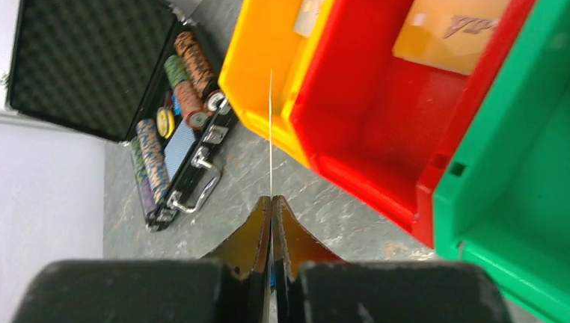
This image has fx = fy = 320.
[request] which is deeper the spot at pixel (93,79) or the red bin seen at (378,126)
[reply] The spot at pixel (93,79)
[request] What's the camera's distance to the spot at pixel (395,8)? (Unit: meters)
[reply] Approx. 0.250m
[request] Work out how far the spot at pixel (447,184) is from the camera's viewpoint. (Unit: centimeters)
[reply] Approx. 15.8cm
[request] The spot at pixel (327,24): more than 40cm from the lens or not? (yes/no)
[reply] No
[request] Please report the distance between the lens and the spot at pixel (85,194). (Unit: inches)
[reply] Approx. 36.4in
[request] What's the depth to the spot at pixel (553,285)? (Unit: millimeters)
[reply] Approx. 155mm
